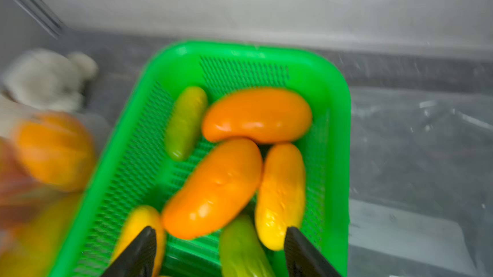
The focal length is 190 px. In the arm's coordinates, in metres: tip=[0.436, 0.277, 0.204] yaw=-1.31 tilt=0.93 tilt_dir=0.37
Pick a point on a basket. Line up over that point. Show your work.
Basket: at (342, 131)
Where the gripper would land: (242, 231)
Error right in the image ≈ 0.108 m
Error up in the image ≈ 0.085 m
Image right, in the arm's axes = (cos(yaw), sin(yaw)) = (cos(-1.31), sin(-1.31)) = (0.258, -0.966)
Image up, in the arm's axes = (-sin(yaw), cos(yaw)) = (0.966, 0.258)
Move = error right × image right + error up × image up = 0.108 × (0.258, -0.966) + 0.085 × (0.966, 0.258) = (0.110, -0.082) m
New position = tip + move = (0.436, 0.277) + (0.110, -0.082) = (0.546, 0.195) m
Distance to move = √(0.110² + (-0.082)²) = 0.137 m
Lined up before the move (within 0.02 m)? 0.137 ≥ 0.02, so no
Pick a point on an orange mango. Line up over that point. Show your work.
Orange mango: at (213, 188)
Where the gripper would land: (242, 231)
Error right in the image ≈ -0.028 m
Error up in the image ≈ 0.042 m
Image right, in the arm's axes = (cos(yaw), sin(yaw)) = (cos(-1.31), sin(-1.31)) = (0.258, -0.966)
Image up, in the arm's axes = (-sin(yaw), cos(yaw)) = (0.966, 0.258)
Move = error right × image right + error up × image up = -0.028 × (0.258, -0.966) + 0.042 × (0.966, 0.258) = (0.033, 0.038) m
New position = tip + move = (0.436, 0.277) + (0.033, 0.038) = (0.469, 0.315) m
Distance to move = √(0.033² + 0.038²) = 0.050 m
Lined up before the move (within 0.02 m)? 0.050 ≥ 0.02, so no
